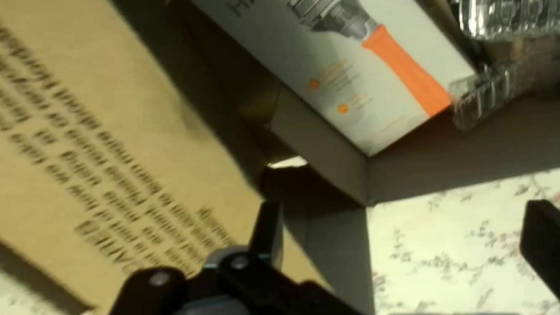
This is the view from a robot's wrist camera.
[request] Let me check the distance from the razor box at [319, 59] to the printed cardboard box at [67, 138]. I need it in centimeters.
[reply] 21.3 cm
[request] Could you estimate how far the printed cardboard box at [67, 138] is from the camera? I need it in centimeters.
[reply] 15.6 cm
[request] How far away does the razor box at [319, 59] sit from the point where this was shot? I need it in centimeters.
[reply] 33.2 cm
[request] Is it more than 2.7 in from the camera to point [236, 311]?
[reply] yes
